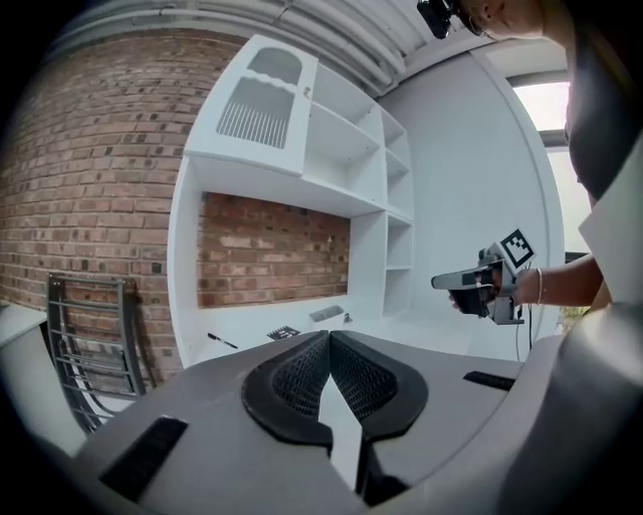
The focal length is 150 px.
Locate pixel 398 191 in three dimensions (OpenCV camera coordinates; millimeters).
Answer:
(449, -405, 854)

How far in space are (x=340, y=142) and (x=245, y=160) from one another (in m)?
0.511

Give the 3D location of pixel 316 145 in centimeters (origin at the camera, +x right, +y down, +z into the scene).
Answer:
(-4.5, -54.5, 64.7)

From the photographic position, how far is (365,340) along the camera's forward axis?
9.0 centimetres

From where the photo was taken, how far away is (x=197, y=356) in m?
0.303

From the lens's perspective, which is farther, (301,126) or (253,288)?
(253,288)

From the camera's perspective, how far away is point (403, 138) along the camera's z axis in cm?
79.7

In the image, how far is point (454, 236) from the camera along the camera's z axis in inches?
27.65

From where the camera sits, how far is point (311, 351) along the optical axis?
8.2 cm

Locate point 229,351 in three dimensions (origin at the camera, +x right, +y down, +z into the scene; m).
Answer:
(-0.285, 0.281, 0.363)

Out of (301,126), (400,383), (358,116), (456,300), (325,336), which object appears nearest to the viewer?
(400,383)

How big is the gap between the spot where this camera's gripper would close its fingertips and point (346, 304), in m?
0.721

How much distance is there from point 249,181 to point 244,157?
0.117 metres

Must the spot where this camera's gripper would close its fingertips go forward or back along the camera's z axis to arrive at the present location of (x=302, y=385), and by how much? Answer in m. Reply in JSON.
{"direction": "back", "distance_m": 0.039}

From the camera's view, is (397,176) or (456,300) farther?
(397,176)

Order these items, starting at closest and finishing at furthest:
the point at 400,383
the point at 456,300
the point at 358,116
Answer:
the point at 400,383 → the point at 456,300 → the point at 358,116

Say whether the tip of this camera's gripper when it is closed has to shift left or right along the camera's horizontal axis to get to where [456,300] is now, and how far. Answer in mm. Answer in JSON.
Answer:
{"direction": "right", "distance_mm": 251}

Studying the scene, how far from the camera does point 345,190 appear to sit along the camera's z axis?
1.619ft

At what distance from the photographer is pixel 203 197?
1.597 feet

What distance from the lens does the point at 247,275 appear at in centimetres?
61.0

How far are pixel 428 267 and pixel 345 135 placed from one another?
2.754 ft

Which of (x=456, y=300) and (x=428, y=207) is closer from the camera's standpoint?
(x=456, y=300)

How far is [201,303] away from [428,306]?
45.62 inches

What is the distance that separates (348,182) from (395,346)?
87.1 cm

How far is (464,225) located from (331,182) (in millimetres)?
773

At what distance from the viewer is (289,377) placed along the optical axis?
6.3 cm

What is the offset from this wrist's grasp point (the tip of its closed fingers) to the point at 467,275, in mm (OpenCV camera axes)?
(229, -22, 90)
